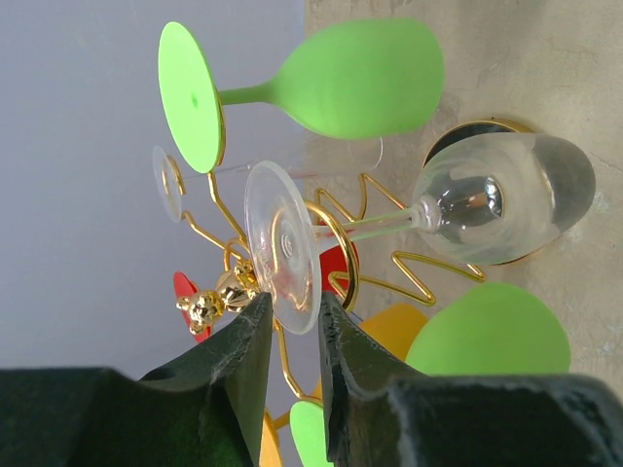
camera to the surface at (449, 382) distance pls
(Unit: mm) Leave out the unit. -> 33
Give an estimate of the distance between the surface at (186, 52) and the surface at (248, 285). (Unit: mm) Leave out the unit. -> 133
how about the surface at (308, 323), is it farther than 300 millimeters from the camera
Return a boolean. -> false
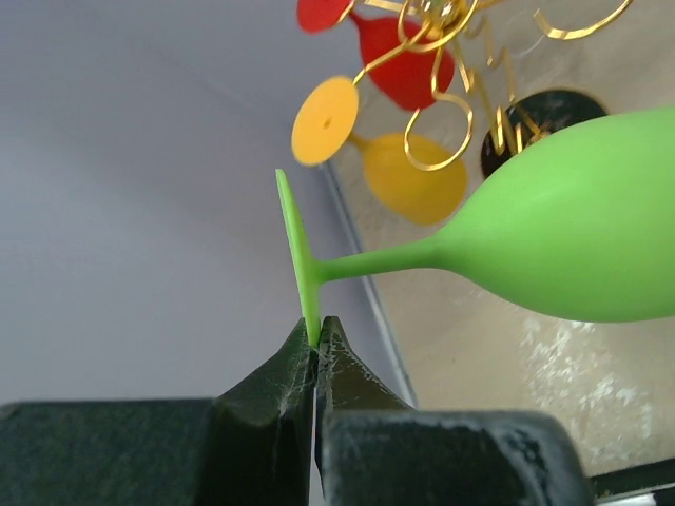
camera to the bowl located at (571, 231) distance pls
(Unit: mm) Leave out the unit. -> 133
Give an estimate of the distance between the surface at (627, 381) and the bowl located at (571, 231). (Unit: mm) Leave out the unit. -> 385
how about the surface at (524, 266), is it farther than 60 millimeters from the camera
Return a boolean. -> true
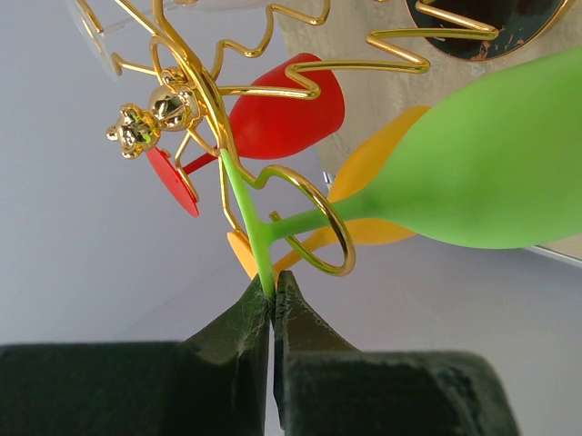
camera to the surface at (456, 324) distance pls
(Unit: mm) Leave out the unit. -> 427
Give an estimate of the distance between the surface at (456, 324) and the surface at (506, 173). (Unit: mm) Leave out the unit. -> 355
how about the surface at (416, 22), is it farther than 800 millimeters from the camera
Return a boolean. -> false
